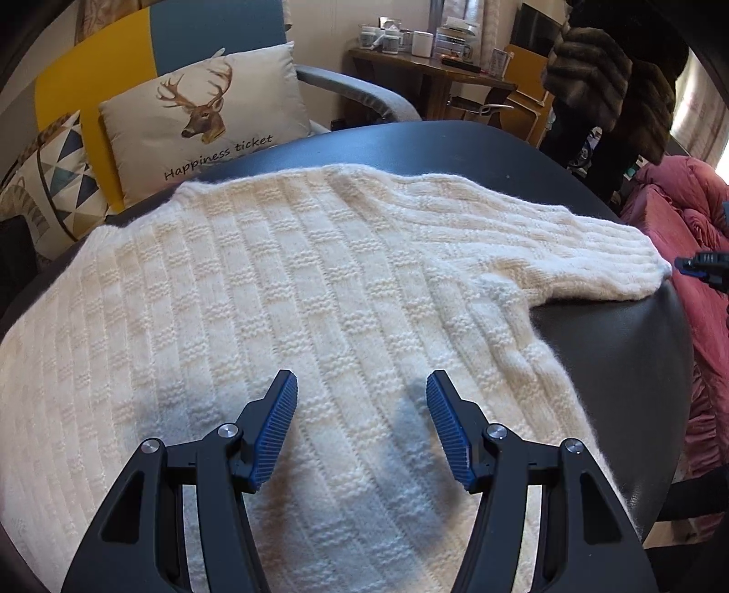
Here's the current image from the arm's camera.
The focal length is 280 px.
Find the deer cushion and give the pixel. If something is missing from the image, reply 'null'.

x=205, y=119

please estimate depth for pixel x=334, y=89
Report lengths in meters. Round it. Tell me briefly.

About 0.45m from the camera.

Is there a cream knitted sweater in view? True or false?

True.

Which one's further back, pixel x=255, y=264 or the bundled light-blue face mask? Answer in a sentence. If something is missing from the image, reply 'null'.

null

